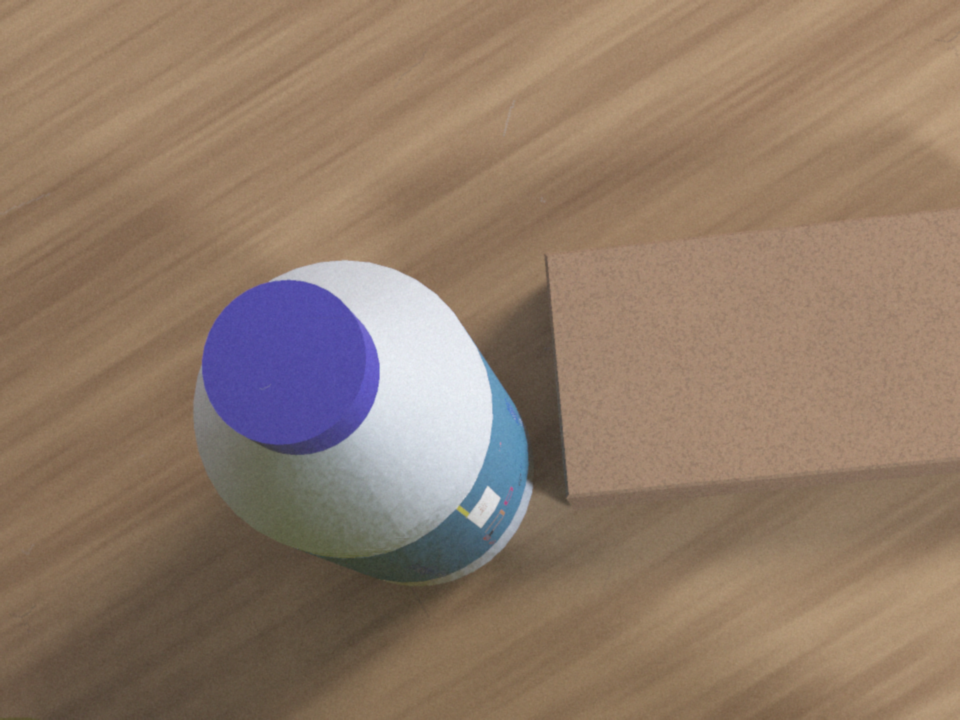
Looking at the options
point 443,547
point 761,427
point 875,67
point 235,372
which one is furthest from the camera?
point 875,67

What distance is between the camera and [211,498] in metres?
0.44

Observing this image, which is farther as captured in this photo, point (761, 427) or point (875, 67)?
point (875, 67)

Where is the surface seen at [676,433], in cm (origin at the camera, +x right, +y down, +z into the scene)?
(4.8, 1.8, 40.1)

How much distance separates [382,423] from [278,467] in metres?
0.02

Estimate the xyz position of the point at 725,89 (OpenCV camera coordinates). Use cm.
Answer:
(6.6, -7.2, 44.3)

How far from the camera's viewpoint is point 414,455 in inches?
12.60

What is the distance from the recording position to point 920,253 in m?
0.40

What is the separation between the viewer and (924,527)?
16.26 inches

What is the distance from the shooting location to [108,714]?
0.43 metres

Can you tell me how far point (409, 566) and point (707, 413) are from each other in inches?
3.26

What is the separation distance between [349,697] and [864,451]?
5.65 inches

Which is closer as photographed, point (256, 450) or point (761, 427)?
point (256, 450)

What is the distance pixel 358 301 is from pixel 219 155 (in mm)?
153

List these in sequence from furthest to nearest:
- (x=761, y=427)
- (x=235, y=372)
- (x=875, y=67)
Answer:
(x=875, y=67) → (x=761, y=427) → (x=235, y=372)

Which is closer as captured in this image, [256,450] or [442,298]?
[256,450]

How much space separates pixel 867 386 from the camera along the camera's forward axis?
39.7cm

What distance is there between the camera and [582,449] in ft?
1.32

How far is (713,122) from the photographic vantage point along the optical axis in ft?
1.45

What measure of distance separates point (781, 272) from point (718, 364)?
28 mm

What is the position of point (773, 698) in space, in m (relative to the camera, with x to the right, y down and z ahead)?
(0.072, 0.084, 0.410)

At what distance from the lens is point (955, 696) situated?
40.4cm

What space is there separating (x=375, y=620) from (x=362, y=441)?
0.418 feet
